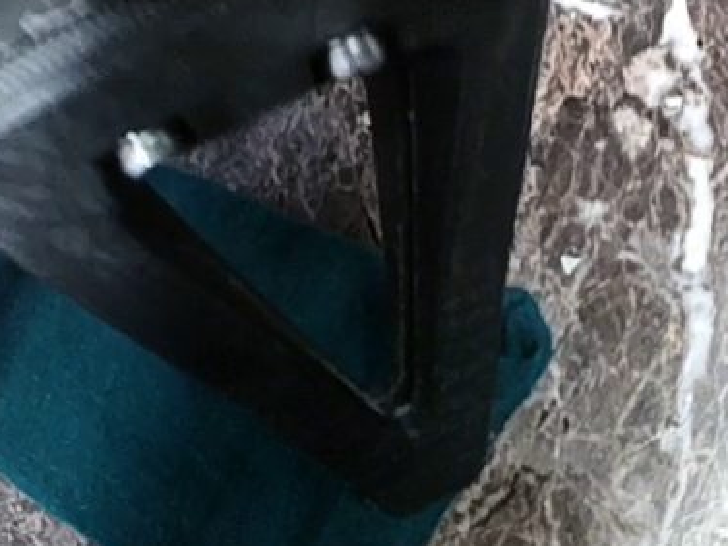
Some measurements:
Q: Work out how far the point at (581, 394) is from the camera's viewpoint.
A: It's about 4.6 inches away.
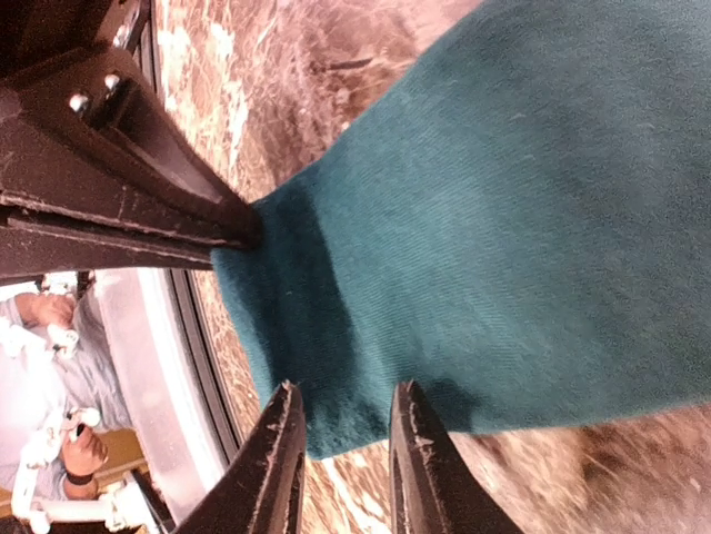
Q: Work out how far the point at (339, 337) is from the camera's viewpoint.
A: It's about 4.2 inches away.
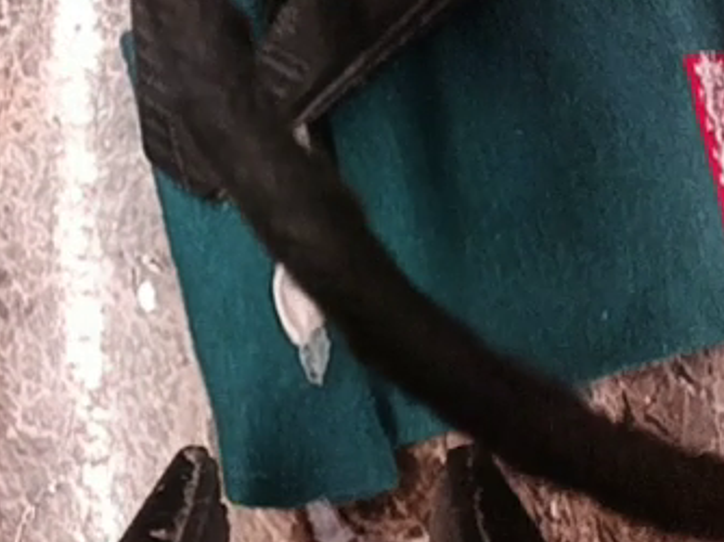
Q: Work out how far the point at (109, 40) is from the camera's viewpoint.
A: It's about 5.2 inches away.
